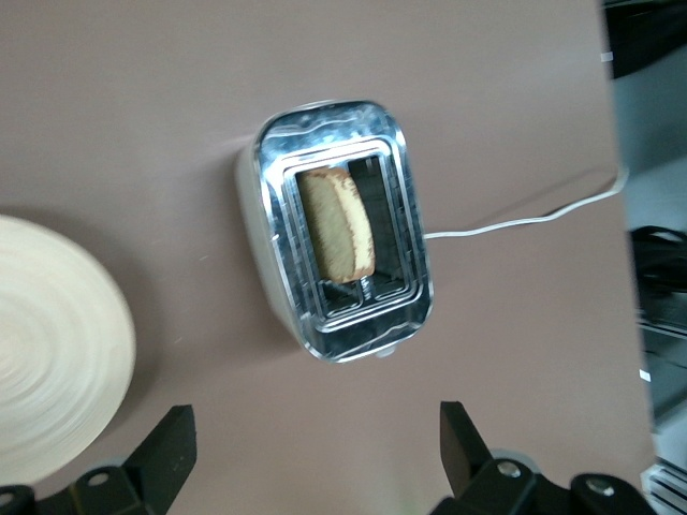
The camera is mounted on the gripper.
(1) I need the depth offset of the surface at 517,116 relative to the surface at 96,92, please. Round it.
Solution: by 20 cm
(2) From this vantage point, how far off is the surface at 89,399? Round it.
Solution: Looks like 48 cm.
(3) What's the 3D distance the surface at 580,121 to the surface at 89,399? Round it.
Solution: It's about 84 cm.
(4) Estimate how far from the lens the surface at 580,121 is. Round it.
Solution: That's 71 cm.
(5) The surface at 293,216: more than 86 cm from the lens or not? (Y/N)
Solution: N.
